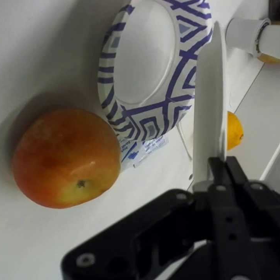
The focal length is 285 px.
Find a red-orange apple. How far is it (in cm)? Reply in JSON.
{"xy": [67, 159], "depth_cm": 19.6}
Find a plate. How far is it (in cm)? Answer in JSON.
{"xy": [185, 77], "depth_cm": 34.0}
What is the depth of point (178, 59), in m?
0.332
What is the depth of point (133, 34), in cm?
26.7
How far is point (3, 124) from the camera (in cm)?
20.4
